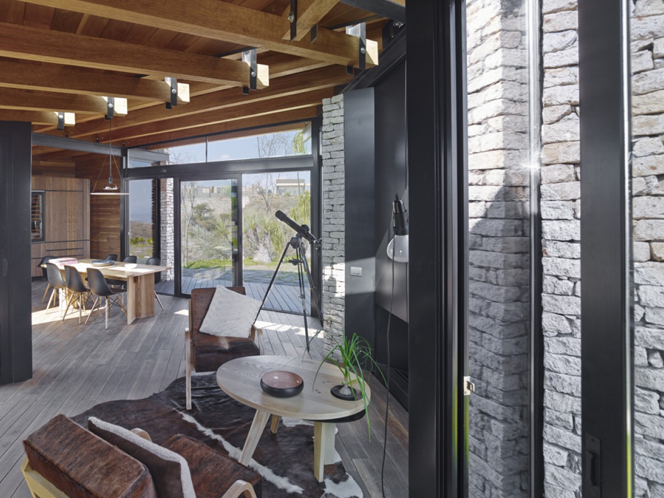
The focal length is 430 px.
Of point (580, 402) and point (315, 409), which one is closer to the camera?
point (580, 402)

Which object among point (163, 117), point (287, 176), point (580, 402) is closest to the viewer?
point (580, 402)

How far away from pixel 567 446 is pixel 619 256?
0.74 m

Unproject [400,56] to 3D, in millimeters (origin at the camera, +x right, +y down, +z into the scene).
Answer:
(538, -1511, 3311)

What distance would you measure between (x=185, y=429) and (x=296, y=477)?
3.47ft

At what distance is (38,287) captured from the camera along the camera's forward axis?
9.68 metres

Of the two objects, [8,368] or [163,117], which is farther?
[163,117]

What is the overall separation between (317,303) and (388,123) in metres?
2.21

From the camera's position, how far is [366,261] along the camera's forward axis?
4.53m

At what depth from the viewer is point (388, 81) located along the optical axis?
4039mm

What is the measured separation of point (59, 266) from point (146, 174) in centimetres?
227

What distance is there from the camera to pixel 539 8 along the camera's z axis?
1.49 metres

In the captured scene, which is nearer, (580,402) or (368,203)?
(580,402)

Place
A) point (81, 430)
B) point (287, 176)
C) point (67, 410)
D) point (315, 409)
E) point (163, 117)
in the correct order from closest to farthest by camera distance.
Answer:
point (81, 430) < point (315, 409) < point (67, 410) < point (163, 117) < point (287, 176)

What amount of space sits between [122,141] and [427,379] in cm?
869

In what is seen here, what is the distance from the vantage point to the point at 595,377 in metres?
1.01

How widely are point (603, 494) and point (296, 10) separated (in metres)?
2.08

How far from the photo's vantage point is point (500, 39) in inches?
63.8

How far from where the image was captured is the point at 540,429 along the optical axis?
4.77 ft

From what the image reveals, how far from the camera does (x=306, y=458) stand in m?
2.90

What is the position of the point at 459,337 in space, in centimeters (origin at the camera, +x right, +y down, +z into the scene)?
(46, 32, 154)

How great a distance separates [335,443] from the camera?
3151 millimetres

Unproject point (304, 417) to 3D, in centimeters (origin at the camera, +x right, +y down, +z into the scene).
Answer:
(-15, 93, 239)
